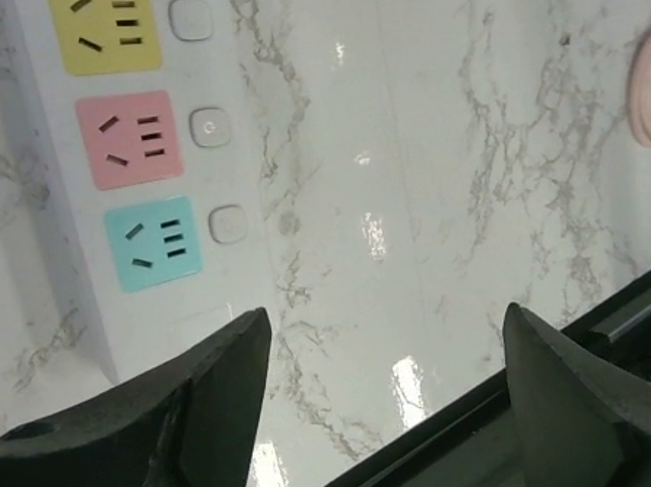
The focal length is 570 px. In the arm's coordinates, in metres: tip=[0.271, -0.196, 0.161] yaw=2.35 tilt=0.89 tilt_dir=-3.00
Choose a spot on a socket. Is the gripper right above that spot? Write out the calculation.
Socket: pixel (153, 234)
Going straight down, the gripper lands at: (218, 246)
Gap right in the image ~ -0.026 m
Gap up in the image ~ 0.009 m
Image right, in the arm's axes = (cos(yaw), sin(yaw)) = (cos(2.35), sin(2.35)) = (-0.703, 0.711)
Image up, in the arm's axes = (-sin(yaw), cos(yaw)) = (-0.711, -0.703)
Move = gap right * image right + gap up * image up = -0.026 * (-0.703, 0.711) + 0.009 * (-0.711, -0.703) = (0.012, -0.025) m
Goal = tip + move = (0.271, -0.196) + (0.012, -0.025) = (0.283, -0.221) m
Length of the move = sqrt(0.012**2 + (-0.025)**2) = 0.028 m
Lined up (within 0.02 m)? 0.028 >= 0.02, so no
